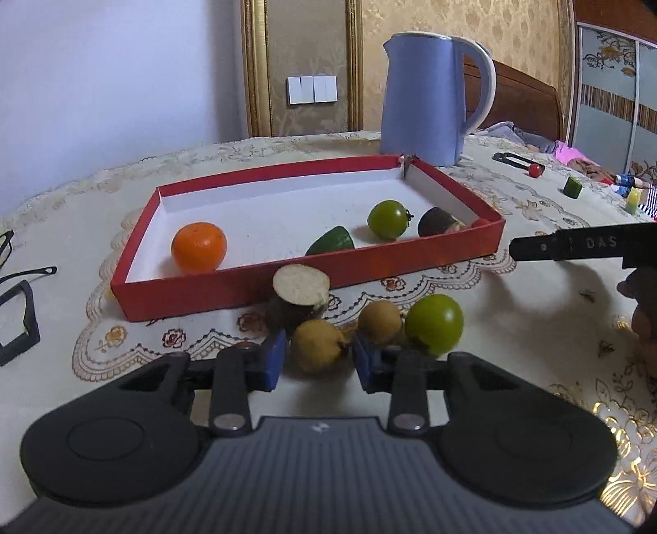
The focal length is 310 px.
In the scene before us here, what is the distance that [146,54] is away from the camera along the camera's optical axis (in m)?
0.627

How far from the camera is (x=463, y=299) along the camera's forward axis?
200mm

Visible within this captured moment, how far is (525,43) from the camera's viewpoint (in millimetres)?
1287

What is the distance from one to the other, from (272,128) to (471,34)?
1168 mm

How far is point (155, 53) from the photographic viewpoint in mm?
639

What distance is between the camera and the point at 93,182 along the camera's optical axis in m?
0.463

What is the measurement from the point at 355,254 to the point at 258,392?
10.3 centimetres

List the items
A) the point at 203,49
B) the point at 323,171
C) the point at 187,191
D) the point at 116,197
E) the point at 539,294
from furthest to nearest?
the point at 203,49, the point at 116,197, the point at 323,171, the point at 187,191, the point at 539,294

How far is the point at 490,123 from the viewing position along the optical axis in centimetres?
122.7

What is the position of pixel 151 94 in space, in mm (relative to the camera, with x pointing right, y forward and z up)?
(-491, 697, 480)

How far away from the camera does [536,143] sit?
1.248 m

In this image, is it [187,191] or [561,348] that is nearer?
[561,348]

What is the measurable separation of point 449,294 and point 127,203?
0.412 metres

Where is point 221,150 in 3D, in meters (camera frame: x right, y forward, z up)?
(-0.195, 0.557, 0.215)

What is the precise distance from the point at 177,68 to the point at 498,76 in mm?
1491

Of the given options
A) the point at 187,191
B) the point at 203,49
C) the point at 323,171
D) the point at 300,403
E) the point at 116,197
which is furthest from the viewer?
the point at 203,49

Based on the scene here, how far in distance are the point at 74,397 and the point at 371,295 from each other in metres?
0.209

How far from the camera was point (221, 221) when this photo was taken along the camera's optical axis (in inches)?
11.62

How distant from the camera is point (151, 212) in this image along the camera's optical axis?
0.885 ft

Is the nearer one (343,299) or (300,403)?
(300,403)

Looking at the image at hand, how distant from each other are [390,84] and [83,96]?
0.824m

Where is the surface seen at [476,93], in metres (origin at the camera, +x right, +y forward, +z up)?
(0.715, 1.126, 0.765)

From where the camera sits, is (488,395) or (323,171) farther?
(323,171)
